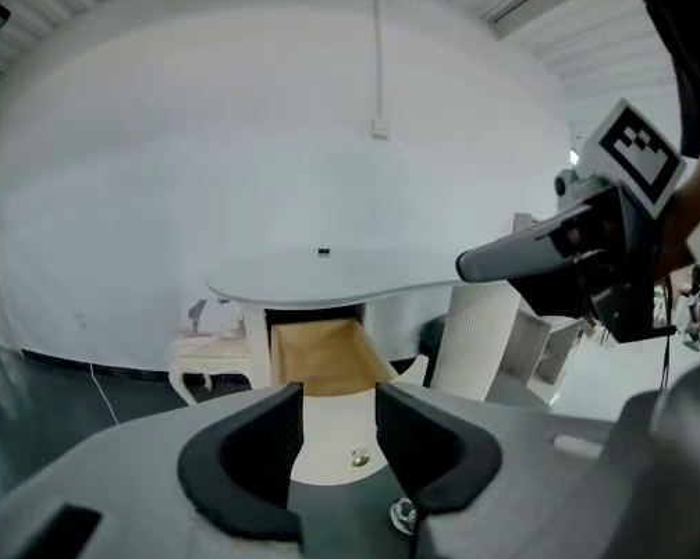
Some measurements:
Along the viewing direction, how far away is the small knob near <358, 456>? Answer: 25.0 centimetres
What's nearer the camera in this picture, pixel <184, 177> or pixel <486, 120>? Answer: Pixel <184, 177>
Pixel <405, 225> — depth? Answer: 102.5 centimetres
